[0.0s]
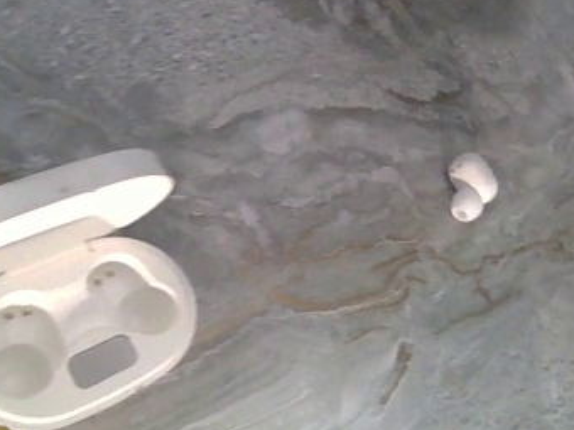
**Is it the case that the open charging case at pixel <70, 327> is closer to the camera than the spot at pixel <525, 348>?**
yes

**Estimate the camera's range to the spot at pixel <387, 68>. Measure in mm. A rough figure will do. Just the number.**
273

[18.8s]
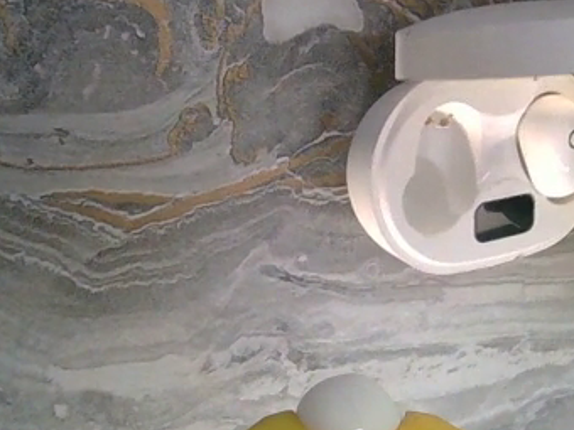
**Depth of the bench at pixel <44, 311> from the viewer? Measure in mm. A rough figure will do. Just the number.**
120

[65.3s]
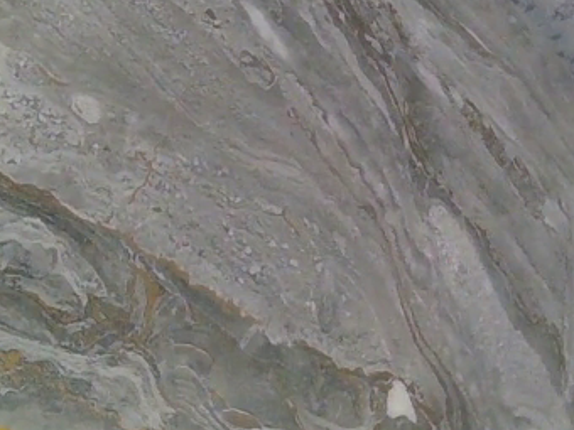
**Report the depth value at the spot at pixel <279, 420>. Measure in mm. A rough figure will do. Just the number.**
237

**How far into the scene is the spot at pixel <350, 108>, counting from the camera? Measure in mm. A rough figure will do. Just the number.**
340

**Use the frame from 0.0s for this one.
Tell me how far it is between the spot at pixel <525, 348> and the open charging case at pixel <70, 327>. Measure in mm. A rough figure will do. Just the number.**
165

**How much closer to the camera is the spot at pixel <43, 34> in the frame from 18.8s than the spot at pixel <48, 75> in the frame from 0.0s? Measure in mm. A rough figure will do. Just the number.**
100

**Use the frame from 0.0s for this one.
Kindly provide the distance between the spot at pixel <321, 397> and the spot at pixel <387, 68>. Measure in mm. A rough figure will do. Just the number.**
139

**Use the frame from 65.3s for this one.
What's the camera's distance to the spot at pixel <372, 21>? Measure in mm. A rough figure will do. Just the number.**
389

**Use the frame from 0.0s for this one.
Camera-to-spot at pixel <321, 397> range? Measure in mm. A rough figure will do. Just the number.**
206

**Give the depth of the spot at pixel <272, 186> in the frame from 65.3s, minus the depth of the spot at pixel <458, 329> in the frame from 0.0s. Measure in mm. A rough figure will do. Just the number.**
39

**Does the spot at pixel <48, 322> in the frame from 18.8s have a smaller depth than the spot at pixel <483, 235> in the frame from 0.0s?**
yes

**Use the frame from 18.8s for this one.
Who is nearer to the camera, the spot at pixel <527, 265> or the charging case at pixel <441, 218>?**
charging case at pixel <441, 218>

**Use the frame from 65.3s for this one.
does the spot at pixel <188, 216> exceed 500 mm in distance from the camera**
no

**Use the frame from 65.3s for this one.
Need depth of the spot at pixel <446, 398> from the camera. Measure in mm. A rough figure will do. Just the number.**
320

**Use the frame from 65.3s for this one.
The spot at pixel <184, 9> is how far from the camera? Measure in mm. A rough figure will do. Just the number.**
270

